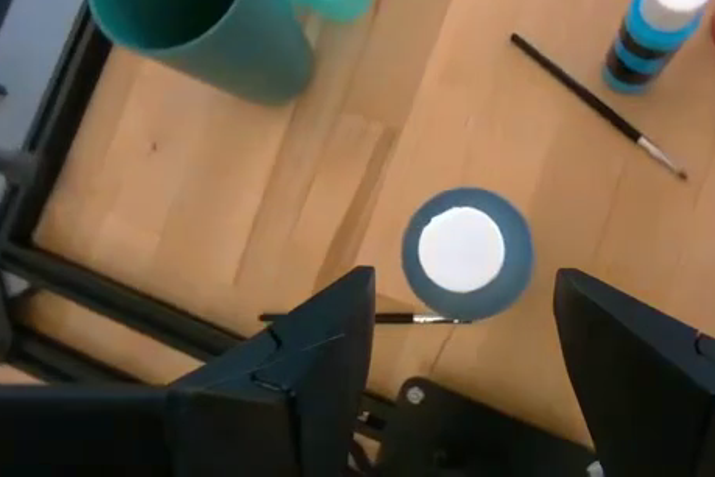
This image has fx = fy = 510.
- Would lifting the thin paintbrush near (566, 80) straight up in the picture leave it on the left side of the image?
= no
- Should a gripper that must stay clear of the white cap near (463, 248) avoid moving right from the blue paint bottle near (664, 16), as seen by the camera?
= no
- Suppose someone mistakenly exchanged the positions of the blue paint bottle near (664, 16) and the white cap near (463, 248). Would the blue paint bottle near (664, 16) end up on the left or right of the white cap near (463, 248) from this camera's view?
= left
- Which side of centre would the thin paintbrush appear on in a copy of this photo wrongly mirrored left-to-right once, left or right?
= left
